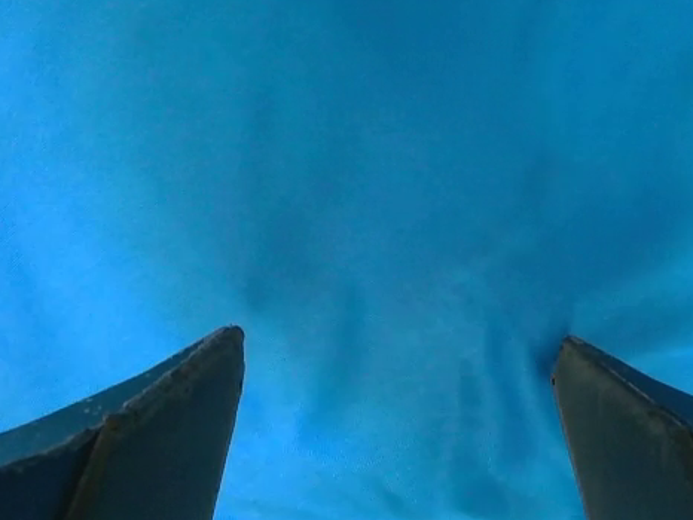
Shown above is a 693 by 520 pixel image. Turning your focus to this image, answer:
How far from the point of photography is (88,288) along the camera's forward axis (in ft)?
0.55

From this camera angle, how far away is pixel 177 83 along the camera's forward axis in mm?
135

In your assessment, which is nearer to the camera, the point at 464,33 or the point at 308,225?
the point at 464,33

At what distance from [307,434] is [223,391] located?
0.157 ft

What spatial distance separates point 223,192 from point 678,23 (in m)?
0.10

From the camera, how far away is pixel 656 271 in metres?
0.13

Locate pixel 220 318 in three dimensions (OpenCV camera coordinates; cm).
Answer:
(-3.4, 1.6, 16.3)

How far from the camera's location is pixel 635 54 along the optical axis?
11.1 cm

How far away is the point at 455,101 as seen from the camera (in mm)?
123

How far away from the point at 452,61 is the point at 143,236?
0.09 metres

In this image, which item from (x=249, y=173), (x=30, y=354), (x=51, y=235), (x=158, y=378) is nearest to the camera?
(x=158, y=378)

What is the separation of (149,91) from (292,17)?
0.04m

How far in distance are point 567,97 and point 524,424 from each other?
90 millimetres

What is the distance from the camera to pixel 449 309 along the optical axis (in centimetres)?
14.7

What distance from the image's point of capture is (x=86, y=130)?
145mm

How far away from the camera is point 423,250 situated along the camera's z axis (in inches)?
5.53

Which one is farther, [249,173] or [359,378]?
[359,378]

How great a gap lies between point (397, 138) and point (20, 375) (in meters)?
0.14

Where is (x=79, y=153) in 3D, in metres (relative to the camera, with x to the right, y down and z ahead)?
(-0.065, -0.026, 0.148)

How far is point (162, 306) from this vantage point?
16.5 centimetres

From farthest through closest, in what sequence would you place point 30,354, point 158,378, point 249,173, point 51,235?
point 30,354
point 51,235
point 249,173
point 158,378

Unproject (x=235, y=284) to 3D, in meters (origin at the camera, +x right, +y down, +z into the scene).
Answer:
(-0.029, 0.007, 0.157)

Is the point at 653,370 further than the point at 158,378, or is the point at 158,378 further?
the point at 653,370
